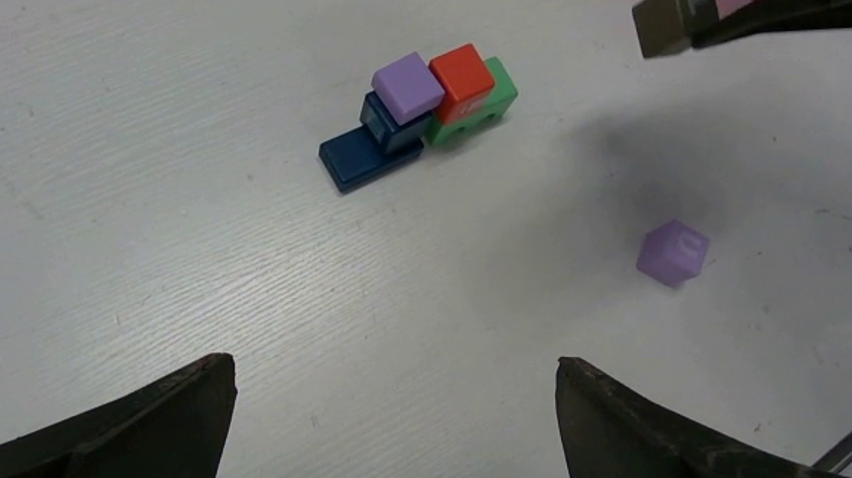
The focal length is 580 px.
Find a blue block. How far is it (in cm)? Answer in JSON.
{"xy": [353, 158], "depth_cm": 35.4}
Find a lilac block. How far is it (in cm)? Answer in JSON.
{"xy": [405, 84], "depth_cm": 32.0}
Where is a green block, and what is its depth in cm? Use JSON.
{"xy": [504, 92], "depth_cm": 36.8}
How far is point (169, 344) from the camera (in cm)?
32.2
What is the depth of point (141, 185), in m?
0.335
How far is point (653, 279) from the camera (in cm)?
40.1
